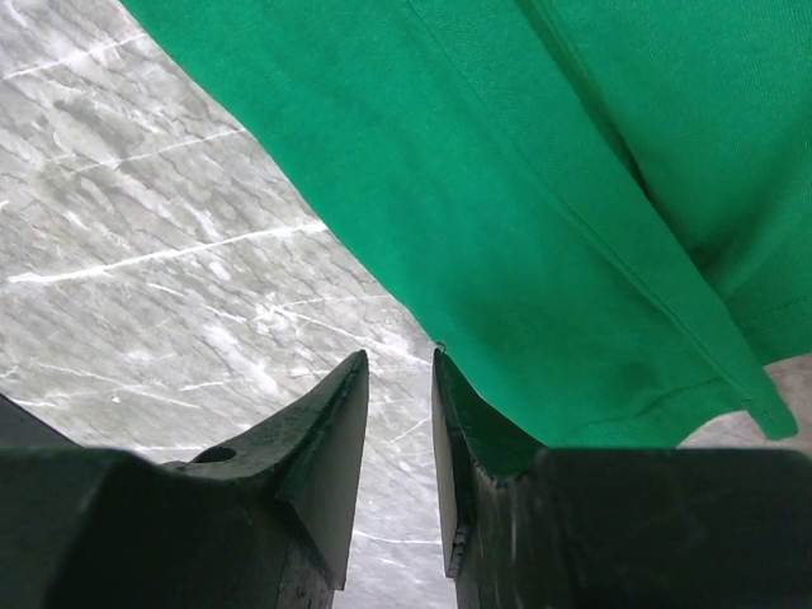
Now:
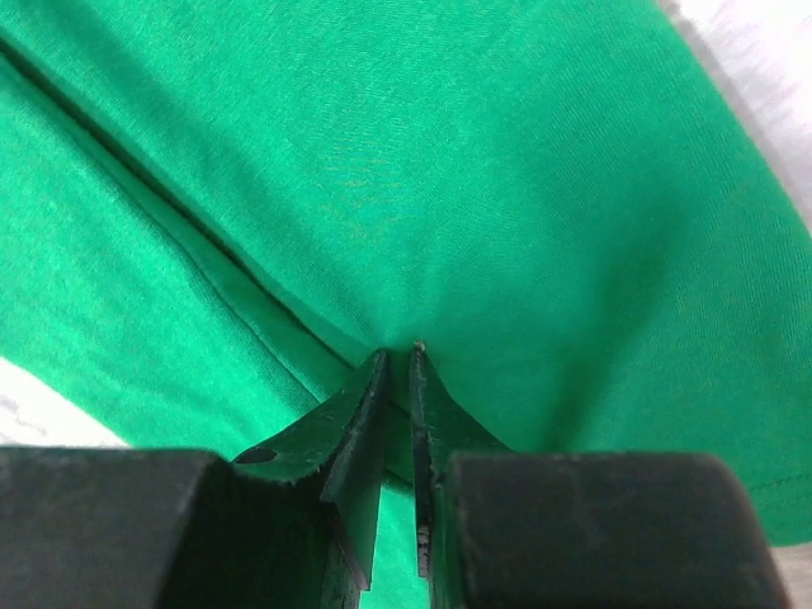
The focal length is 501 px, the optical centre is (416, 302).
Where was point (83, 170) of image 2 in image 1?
out of view
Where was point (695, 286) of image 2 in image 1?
out of view
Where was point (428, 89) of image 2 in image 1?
out of view
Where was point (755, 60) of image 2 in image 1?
out of view
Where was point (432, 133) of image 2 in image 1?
out of view
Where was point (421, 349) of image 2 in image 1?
moved
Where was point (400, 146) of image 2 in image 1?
out of view
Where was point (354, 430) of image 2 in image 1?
on the gripper
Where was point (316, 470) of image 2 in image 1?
on the gripper
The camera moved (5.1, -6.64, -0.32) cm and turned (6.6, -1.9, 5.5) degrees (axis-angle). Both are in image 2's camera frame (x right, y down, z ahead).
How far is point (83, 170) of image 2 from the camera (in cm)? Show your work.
In image 1: out of view, so can't triangulate
Depth by eye: about 13.8 cm
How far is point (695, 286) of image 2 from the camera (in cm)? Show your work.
In image 1: out of view, so can't triangulate
Depth by eye: about 12.3 cm
